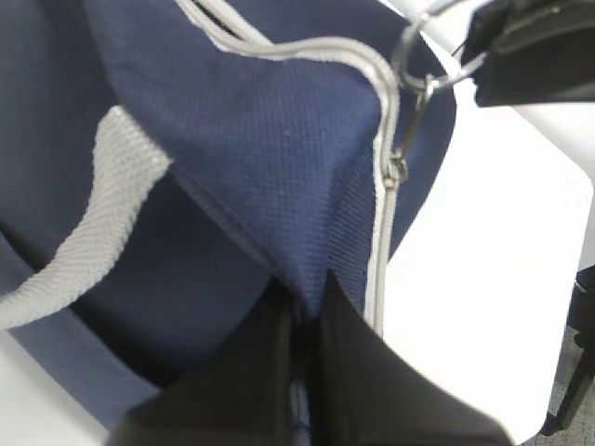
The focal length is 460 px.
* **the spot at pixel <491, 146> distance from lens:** 51.5 cm
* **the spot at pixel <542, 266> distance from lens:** 44.5 cm
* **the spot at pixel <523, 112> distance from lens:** 60.2 cm
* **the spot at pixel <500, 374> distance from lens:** 36.0 cm
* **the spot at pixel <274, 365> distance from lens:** 7.4 cm
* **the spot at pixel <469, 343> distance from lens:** 36.4 cm
